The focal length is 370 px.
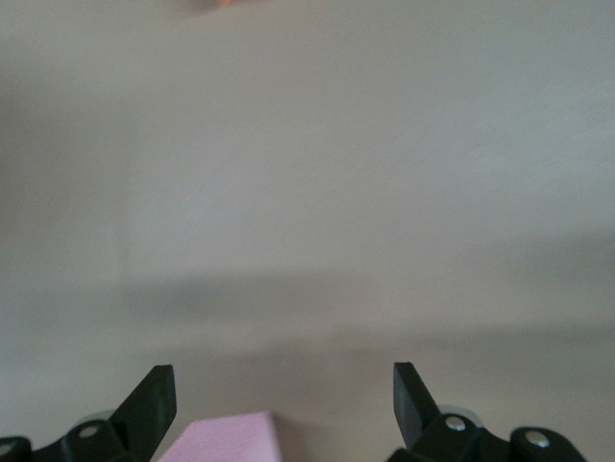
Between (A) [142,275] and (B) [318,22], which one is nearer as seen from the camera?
(B) [318,22]

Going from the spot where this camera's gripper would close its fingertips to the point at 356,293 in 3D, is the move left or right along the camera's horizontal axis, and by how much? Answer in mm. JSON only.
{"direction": "right", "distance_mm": 42}

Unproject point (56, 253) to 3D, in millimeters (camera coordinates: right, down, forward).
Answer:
(-200, 17, 290)

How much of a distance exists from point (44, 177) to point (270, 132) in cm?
18.6

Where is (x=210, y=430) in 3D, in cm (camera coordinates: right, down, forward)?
(-7.1, 14.1, 26.3)

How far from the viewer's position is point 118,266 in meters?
0.281

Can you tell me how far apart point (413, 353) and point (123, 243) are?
0.736ft

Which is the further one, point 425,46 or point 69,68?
point 69,68

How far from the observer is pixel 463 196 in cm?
23.9

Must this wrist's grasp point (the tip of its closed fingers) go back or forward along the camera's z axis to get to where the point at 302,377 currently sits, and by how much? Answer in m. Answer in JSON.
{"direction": "forward", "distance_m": 0.095}

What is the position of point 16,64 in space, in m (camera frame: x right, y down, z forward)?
(-0.230, -0.132, 0.290)

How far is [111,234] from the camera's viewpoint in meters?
0.281

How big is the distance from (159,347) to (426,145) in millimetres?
239

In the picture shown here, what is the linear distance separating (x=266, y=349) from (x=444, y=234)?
14.5 cm

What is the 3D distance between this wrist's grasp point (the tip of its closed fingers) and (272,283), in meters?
0.101

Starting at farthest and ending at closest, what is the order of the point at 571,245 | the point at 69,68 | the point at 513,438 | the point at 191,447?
the point at 69,68
the point at 191,447
the point at 571,245
the point at 513,438

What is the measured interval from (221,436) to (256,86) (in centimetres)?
24.5

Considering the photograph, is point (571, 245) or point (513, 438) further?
point (571, 245)

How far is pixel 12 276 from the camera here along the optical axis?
0.298 meters

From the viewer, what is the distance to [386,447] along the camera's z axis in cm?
25.0

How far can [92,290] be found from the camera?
0.286 metres

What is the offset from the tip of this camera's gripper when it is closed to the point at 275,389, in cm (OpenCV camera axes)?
(-1.4, 5.1, 9.9)

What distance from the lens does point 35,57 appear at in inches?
11.29

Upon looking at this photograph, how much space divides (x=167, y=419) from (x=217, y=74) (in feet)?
0.722

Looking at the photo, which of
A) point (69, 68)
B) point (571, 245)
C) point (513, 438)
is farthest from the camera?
point (69, 68)

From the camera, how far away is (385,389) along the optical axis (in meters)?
0.249

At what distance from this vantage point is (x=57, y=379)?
29.4 cm
